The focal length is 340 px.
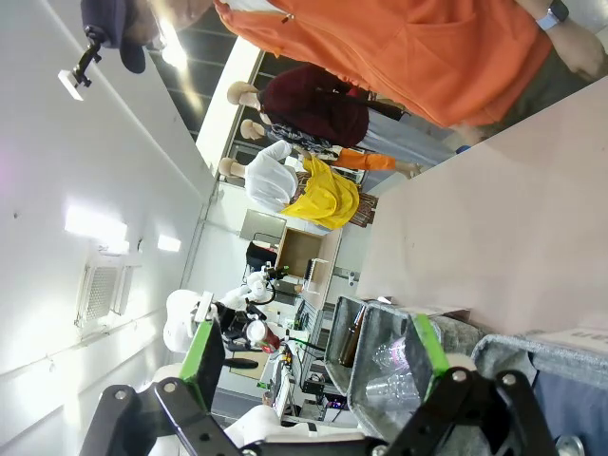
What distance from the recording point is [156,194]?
137.82 inches

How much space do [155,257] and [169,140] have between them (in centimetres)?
139.7

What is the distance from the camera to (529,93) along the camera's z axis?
47.8 cm

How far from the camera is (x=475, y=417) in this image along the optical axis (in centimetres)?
9.1

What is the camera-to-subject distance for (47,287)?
6.001 ft

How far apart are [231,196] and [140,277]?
192.3cm

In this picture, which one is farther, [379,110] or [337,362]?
[379,110]

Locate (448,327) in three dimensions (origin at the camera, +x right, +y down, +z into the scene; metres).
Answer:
(0.184, 0.119, 0.403)

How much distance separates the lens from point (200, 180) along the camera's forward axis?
190.56 inches

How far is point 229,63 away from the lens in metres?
4.37

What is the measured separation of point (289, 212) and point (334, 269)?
55.2 cm

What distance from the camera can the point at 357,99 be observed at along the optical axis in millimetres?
2066

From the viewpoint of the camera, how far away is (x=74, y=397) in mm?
2246

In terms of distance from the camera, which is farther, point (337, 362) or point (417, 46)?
point (337, 362)

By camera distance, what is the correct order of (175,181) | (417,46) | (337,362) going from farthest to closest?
(175,181), (337,362), (417,46)

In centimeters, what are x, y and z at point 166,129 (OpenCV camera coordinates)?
(-147.2, -110.8, 332.4)

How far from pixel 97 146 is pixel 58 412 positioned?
2.15 metres
